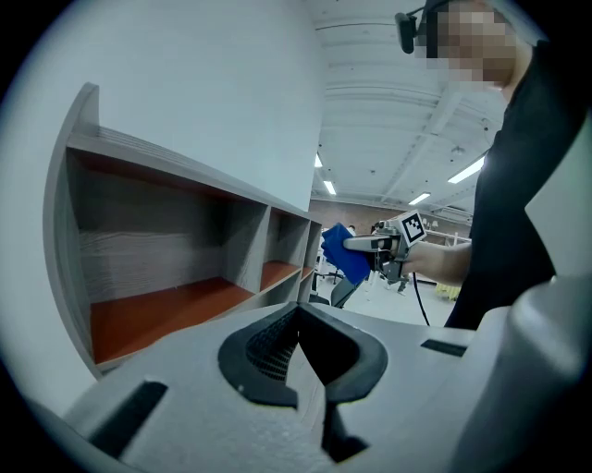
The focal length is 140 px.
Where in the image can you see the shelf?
(166, 269)

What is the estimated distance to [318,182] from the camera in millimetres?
4253

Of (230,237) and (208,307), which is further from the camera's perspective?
(230,237)

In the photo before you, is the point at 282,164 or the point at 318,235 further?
the point at 318,235

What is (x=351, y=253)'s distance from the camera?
30.5cm

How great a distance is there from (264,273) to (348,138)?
276.8cm

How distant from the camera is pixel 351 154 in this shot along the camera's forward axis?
2.673 metres

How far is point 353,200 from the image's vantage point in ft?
15.750

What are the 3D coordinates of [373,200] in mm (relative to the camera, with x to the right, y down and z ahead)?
(2791, -1272, 4640)

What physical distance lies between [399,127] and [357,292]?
10.677ft

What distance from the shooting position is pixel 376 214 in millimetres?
4781

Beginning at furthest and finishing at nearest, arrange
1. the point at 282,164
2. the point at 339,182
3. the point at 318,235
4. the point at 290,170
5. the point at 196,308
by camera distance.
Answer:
the point at 339,182, the point at 318,235, the point at 290,170, the point at 282,164, the point at 196,308

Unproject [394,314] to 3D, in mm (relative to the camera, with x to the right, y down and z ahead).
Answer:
(1777, 1455, 2027)

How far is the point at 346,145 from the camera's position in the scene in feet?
7.874

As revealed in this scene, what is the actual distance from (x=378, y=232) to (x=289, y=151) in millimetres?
509

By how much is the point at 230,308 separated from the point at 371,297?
3263 millimetres

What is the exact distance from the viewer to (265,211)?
29.5cm

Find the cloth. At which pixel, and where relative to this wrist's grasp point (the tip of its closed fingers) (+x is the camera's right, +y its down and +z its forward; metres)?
[347,252], offset (0.107, -0.013, 0.196)

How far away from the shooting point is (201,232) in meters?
0.288
